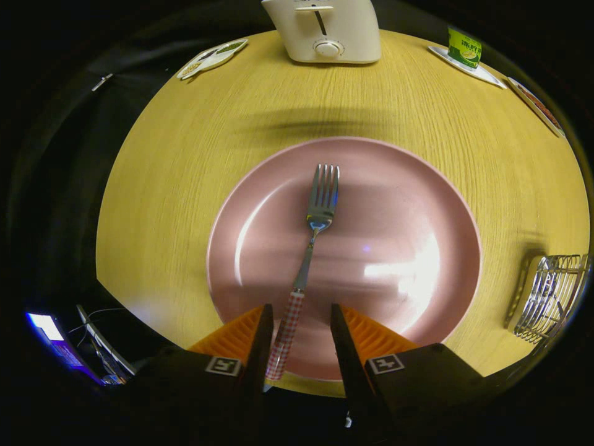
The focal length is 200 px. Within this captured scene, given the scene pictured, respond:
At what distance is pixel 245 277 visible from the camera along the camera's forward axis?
0.511ft

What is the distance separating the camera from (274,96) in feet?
0.66

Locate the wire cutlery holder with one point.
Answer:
[549, 297]

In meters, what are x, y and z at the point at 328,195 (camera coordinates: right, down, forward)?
(0.023, -0.024, 0.149)

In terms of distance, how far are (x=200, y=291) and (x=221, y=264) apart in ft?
0.19

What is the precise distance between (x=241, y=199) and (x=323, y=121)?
0.12 meters

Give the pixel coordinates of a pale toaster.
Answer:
[326,31]

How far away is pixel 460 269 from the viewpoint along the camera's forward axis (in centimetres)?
11.2

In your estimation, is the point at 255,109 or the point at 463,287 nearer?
the point at 463,287

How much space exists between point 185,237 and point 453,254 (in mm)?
241

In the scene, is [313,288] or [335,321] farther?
[313,288]

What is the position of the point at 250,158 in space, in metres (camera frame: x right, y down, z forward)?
(-0.045, -0.071, 0.184)

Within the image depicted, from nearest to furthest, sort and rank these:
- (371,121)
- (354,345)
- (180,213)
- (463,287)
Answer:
(354,345), (463,287), (371,121), (180,213)

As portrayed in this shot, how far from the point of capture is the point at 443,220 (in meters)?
0.12

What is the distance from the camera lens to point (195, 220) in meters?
0.19

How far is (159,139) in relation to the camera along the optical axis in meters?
0.24

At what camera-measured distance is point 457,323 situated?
0.307 ft

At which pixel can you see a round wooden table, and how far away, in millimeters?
(161, 204), 205 millimeters

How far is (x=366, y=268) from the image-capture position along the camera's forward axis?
0.14m

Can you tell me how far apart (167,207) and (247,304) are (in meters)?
0.15

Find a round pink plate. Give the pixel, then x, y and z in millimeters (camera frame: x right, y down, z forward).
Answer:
(434, 204), at (104, -18, 129)

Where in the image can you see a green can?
(464,48)
